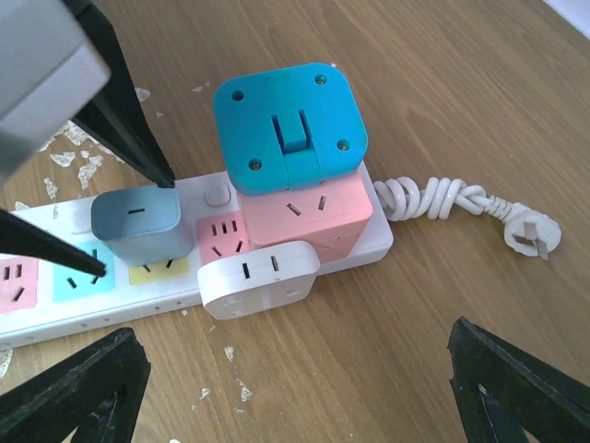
### lateral offset of the socket near <222, 234> from the gripper fingers?
Left 4.6 cm.

### Check whether the end effector's approach axis comes within 3.1 cm of the pink block near <328, 214>. Answer yes or no.
Yes.

### How far ahead along the tool axis is the pink block near <328, 214> from the TCP?
8.0 cm.

### Advance the TCP 5 cm along its approach direction: would it remain short of the socket near <222, 234>? Answer yes or no.
Yes.

